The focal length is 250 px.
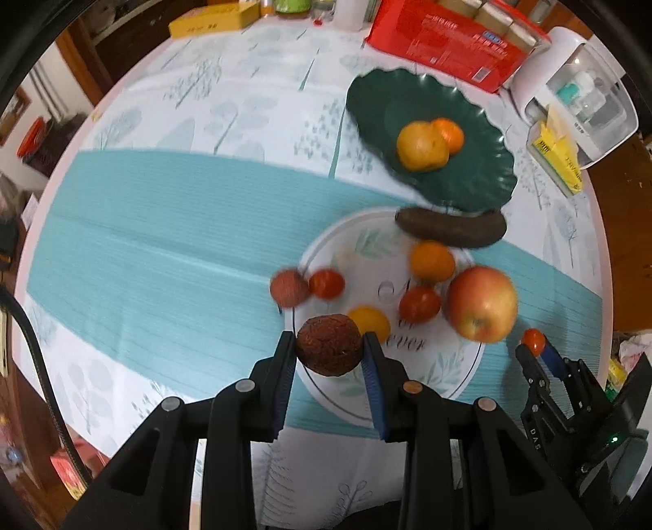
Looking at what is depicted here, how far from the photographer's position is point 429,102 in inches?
10.67

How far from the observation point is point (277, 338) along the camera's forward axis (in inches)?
7.72

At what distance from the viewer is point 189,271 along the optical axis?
19.7cm

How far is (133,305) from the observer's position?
0.184 meters

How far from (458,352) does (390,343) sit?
75mm

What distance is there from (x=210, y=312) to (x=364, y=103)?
0.912 feet

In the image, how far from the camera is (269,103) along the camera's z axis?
0.804ft

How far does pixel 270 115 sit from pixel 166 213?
0.521 feet

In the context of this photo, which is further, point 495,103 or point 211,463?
point 495,103

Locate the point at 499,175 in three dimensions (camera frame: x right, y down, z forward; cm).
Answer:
(22.8, -13.1, 24.8)

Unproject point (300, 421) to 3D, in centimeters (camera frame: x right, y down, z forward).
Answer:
(-2.0, 12.1, 18.4)

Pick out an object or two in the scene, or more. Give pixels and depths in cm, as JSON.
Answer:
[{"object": "white leaf-print plate", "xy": [436, 361], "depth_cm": 20.7}, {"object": "reddish fruit", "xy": [288, 288], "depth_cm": 17.8}, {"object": "big apple", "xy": [483, 304], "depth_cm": 16.2}, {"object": "rough brown round fruit", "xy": [328, 351], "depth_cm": 11.0}, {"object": "dark brown banana", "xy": [450, 228], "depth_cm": 20.3}]

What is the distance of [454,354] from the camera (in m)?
0.210

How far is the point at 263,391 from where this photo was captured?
0.244 feet

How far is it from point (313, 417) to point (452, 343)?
0.475 feet

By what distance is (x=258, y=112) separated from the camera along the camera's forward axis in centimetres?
24.0

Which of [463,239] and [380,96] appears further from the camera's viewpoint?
[380,96]

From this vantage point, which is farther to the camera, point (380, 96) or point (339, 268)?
point (380, 96)
